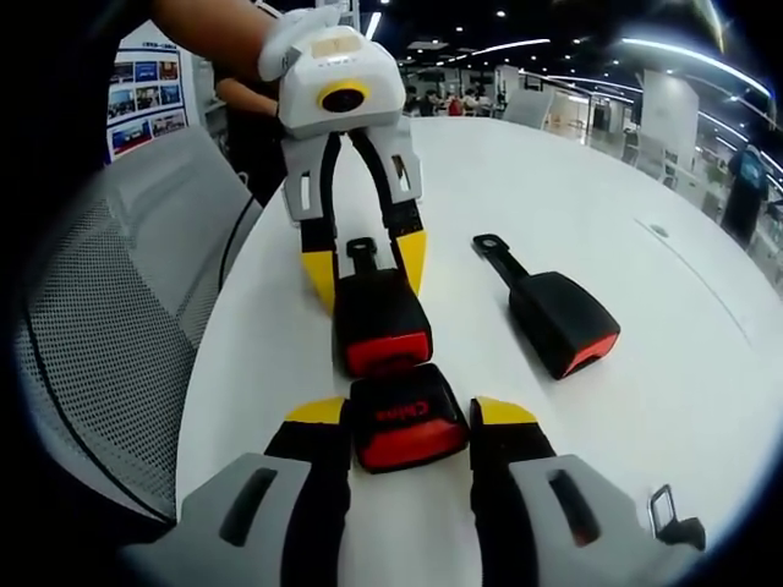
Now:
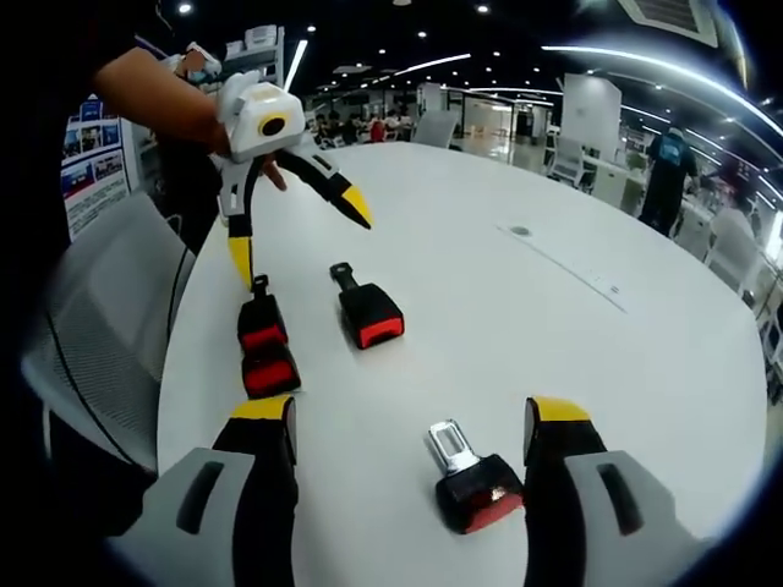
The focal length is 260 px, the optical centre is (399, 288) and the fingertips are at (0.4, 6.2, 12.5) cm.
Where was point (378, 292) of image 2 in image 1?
[576, 288]
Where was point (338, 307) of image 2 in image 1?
[503, 298]
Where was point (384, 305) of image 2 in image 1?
[597, 310]
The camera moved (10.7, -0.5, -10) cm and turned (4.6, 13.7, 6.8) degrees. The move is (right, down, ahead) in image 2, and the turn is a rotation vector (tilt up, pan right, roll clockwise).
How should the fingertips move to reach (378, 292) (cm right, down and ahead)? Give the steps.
Same point in image 1: (576, 288)
Lens distortion: too large to triangulate
Depth by eye ≈ 26.8 cm
Right of the camera = (x − centre x) × depth ÷ focal length = (378 − 399) × 26.8 ÷ 260 = -2.2 cm
Down from the camera = (y − centre y) × depth ÷ focal length = (292 − 288) × 26.8 ÷ 260 = 0.4 cm
Offset = (right, down, depth) − fingertips = (-2.2, 0.4, 26.8) − (0.4, 6.2, 12.5) = (-2.6, -5.8, 14.3) cm
Between the fingers? no
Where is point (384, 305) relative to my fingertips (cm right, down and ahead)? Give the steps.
Same point in image 1: (597, 310)
Lens distortion: too large to triangulate
Depth by eye ≈ 25.1 cm
Right of the camera = (x − centre x) × depth ÷ focal length = (384 − 399) × 25.1 ÷ 260 = -1.4 cm
Down from the camera = (y − centre y) × depth ÷ focal length = (305 − 288) × 25.1 ÷ 260 = 1.6 cm
Offset = (right, down, depth) − fingertips = (-1.4, 1.6, 25.1) − (0.4, 6.2, 12.5) = (-1.8, -4.6, 12.6) cm
Between the fingers? no
